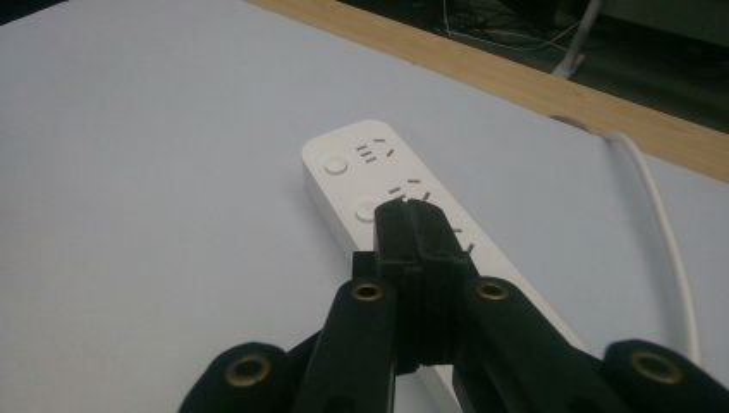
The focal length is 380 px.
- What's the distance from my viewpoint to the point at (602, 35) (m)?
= 1.674
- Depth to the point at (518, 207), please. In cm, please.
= 26.4
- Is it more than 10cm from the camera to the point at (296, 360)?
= no
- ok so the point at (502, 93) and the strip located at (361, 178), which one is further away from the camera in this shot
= point at (502, 93)
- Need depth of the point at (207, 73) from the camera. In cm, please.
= 36.5
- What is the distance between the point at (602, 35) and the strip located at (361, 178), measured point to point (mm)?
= 1950
